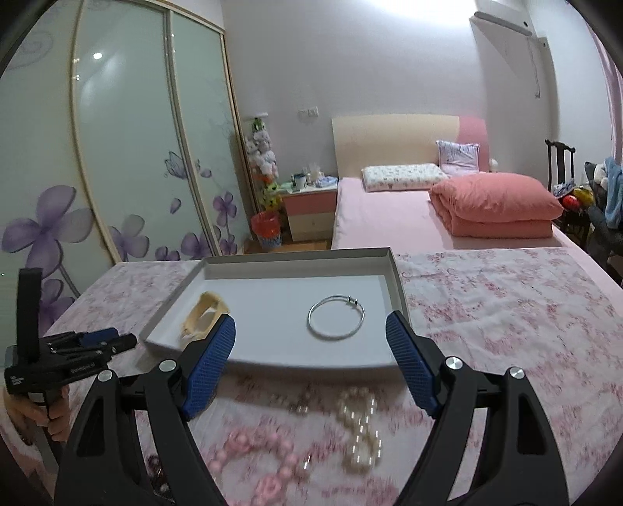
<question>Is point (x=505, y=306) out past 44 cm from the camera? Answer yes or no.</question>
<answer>no</answer>
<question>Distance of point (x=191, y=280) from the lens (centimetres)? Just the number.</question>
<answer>36.8</answer>
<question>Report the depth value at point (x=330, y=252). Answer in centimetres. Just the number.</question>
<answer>36.6</answer>
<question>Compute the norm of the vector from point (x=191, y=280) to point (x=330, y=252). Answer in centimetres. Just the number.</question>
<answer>23.6</answer>
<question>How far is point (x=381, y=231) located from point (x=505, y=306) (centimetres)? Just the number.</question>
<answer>91.9</answer>
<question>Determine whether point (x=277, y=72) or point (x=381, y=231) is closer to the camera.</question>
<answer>point (x=381, y=231)</answer>
